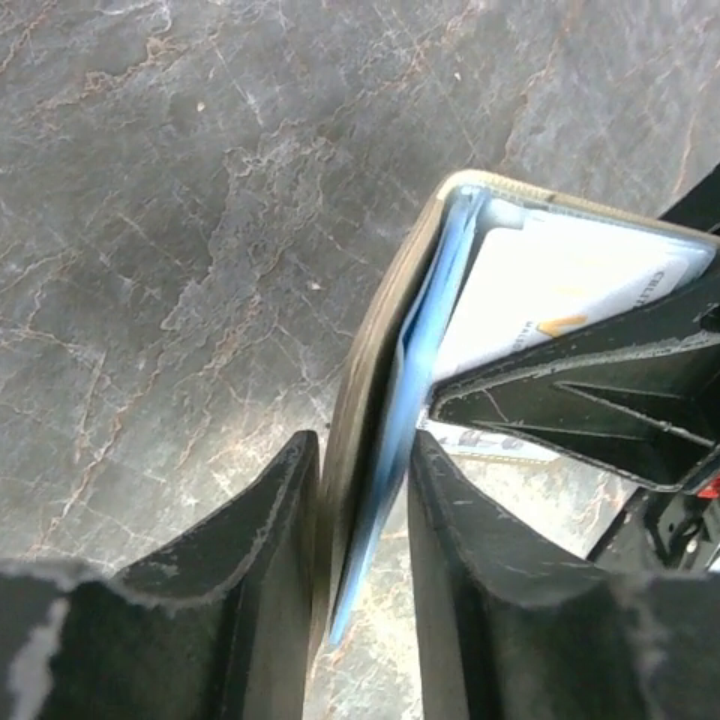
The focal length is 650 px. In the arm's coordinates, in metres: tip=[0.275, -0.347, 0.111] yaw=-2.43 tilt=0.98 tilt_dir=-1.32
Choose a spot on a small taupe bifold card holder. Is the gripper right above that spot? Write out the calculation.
Small taupe bifold card holder: pixel (521, 263)
Spot straight below the gripper: (209, 404)
Error right in the picture ≈ 0.037 m
Error up in the picture ≈ 0.042 m
Picture right, in the arm's axes = (cos(yaw), sin(yaw)) = (cos(-2.43), sin(-2.43)) = (-0.757, -0.653)
Picture up, in the arm's axes = (-sin(yaw), cos(yaw)) = (0.653, -0.757)
Move = error right × picture right + error up × picture up = 0.037 × (-0.757, -0.653) + 0.042 × (0.653, -0.757) = (-0.001, -0.056) m
Goal = tip + move = (0.275, -0.347) + (-0.001, -0.056) = (0.274, -0.403) m
Distance to move = √((-0.001)² + (-0.056)²) = 0.056 m
Lined up (within 0.02 m)? 0.056 ≥ 0.02, so no
